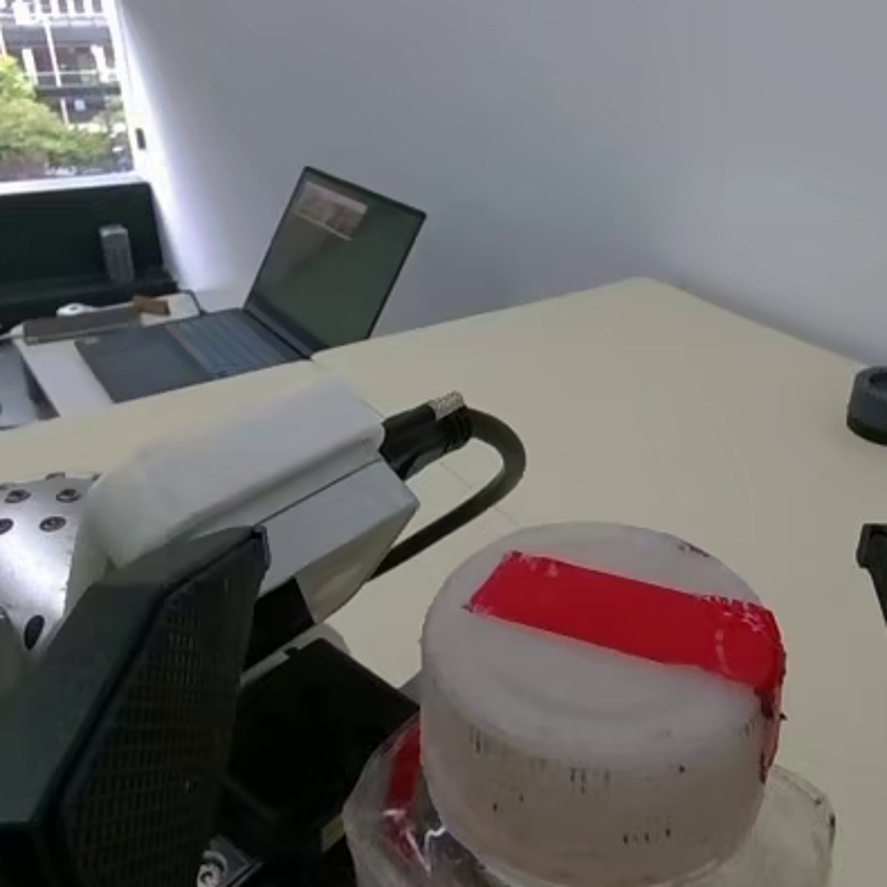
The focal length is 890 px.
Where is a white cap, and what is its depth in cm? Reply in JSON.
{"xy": [600, 773], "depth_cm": 7.6}
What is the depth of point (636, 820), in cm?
7.9
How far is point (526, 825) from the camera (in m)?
0.081
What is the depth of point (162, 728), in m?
0.073
